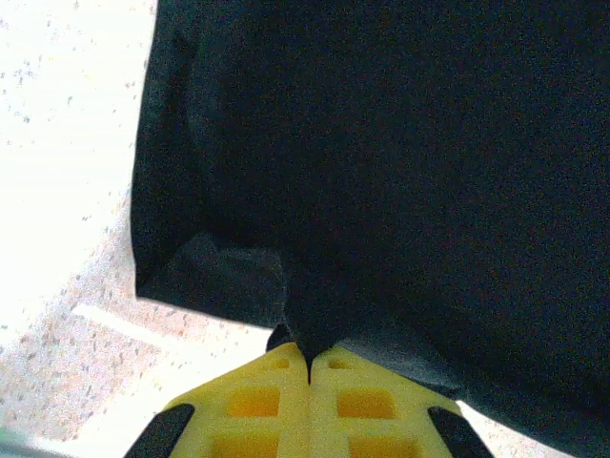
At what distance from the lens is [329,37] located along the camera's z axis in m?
0.23

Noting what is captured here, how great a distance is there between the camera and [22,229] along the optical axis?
203mm

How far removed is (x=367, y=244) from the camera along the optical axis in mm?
263

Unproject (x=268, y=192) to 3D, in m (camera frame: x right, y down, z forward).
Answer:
(-0.024, -0.024, 0.246)

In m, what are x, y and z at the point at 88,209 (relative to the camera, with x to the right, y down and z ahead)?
(-0.125, -0.011, 0.212)

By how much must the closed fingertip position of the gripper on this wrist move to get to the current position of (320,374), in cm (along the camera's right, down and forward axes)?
(0.2, -0.5, -1.9)

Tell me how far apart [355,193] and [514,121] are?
113 millimetres

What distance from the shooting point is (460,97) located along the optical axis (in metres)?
0.24

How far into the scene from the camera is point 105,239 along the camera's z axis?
0.716 feet

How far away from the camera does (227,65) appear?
0.22 m

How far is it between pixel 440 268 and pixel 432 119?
103 millimetres

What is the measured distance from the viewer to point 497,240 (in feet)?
0.84

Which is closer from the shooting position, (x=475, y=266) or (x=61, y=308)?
(x=61, y=308)

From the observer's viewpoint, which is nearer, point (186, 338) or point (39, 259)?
point (39, 259)

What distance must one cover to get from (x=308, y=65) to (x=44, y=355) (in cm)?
23.8

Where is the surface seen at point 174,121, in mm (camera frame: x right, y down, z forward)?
(-77, -64, 220)

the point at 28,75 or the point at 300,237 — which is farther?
the point at 300,237

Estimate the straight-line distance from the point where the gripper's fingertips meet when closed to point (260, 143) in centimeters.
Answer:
17.3

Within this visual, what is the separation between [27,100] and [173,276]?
124mm

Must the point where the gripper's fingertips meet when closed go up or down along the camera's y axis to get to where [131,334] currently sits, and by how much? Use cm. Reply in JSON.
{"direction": "down", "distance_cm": 3.3}

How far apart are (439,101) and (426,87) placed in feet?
0.04

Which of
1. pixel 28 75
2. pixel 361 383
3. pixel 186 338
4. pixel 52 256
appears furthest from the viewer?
pixel 186 338

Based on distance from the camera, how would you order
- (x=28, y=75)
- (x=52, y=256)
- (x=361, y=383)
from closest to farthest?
(x=361, y=383) → (x=28, y=75) → (x=52, y=256)

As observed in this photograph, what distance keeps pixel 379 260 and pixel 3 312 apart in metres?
0.23

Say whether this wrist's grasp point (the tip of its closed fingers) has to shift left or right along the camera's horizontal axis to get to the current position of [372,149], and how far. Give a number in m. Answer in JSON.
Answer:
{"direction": "right", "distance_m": 0.044}

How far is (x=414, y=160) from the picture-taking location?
250 millimetres

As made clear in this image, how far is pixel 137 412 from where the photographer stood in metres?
0.25
